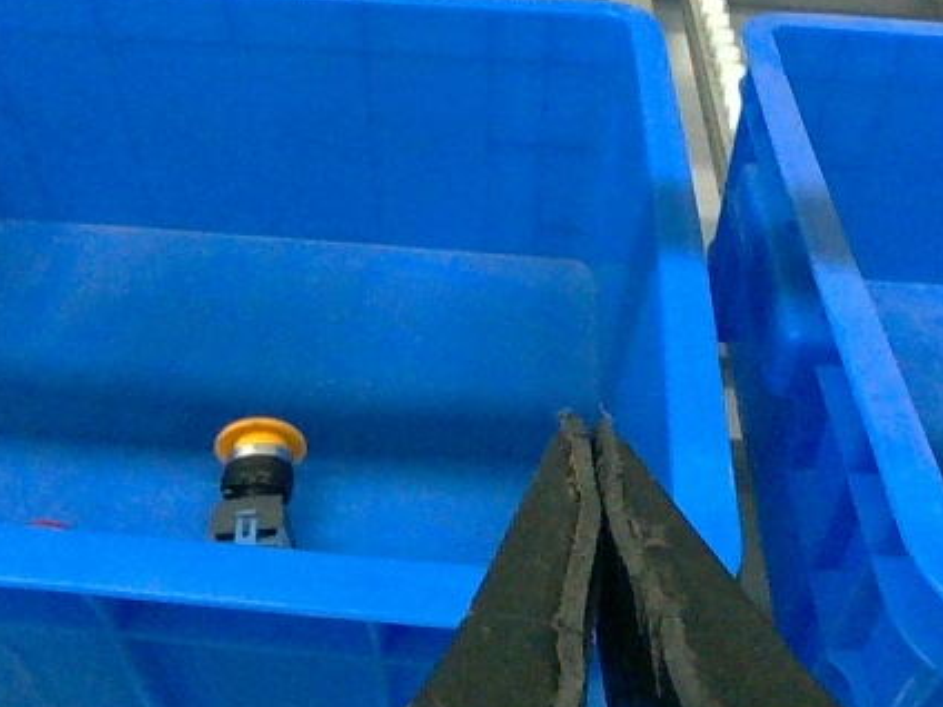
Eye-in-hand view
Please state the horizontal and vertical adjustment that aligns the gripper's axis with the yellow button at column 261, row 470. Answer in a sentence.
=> It's 4.6 inches left and 7.8 inches down in the gripper's frame.
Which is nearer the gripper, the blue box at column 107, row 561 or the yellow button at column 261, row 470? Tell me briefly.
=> That's the blue box.
